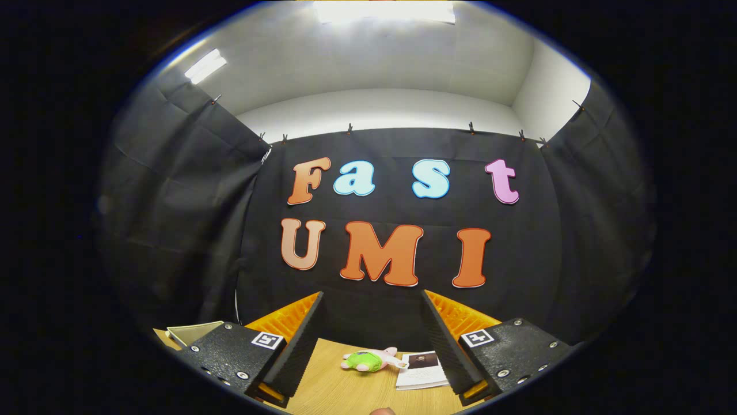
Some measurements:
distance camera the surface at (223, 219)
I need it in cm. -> 89.5 centimeters
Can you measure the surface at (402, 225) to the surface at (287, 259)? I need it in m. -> 0.655 meters
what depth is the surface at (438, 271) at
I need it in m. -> 0.750 meters
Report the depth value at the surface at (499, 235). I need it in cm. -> 73.9 centimeters
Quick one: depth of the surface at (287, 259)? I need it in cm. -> 93.7 centimeters
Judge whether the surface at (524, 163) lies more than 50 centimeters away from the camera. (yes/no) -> yes
